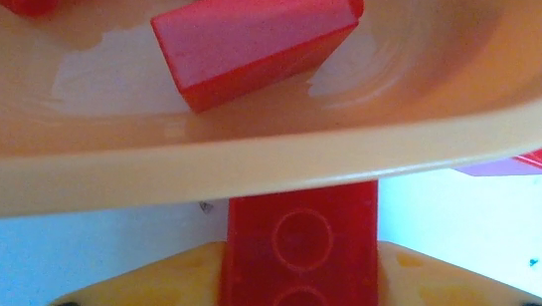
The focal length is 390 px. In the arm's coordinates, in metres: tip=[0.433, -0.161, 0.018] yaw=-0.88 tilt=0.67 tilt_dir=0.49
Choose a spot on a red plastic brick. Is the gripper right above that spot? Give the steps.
Red plastic brick: pixel (301, 231)
Where the gripper would land: (297, 262)
Gap right in the picture ≈ -0.002 m
Gap up in the picture ≈ 0.009 m
Picture right, in the arm's axes = (cos(yaw), sin(yaw)) = (cos(-0.88), sin(-0.88)) = (0.637, -0.771)
Picture up, in the arm's axes = (-sin(yaw), cos(yaw)) = (0.771, 0.637)
Move = gap right × picture right + gap up × picture up = -0.002 × (0.637, -0.771) + 0.009 × (0.771, 0.637) = (0.006, 0.007) m
Target = tip + move = (0.433, -0.161) + (0.006, 0.007) = (0.439, -0.154) m
Distance to move = √(0.006² + 0.007²) = 0.009 m
Lined up (within 0.02 m)? 0.009 < 0.02, so yes
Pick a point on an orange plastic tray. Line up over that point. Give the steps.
Orange plastic tray: pixel (273, 161)
Where the gripper would land: (297, 262)
Gap right in the picture ≈ -0.011 m
Gap up in the picture ≈ 0.020 m
Picture right, in the arm's axes = (cos(yaw), sin(yaw)) = (cos(-0.88), sin(-0.88)) = (0.637, -0.771)
Picture up, in the arm's axes = (-sin(yaw), cos(yaw)) = (0.771, 0.637)
Move = gap right × picture right + gap up × picture up = -0.011 × (0.637, -0.771) + 0.020 × (0.771, 0.637) = (0.008, 0.021) m
Target = tip + move = (0.433, -0.161) + (0.008, 0.021) = (0.441, -0.140) m
Distance to move = √(0.008² + 0.021²) = 0.022 m
Lined up before the move (within 0.02 m)? 0.022 ≥ 0.02, so no
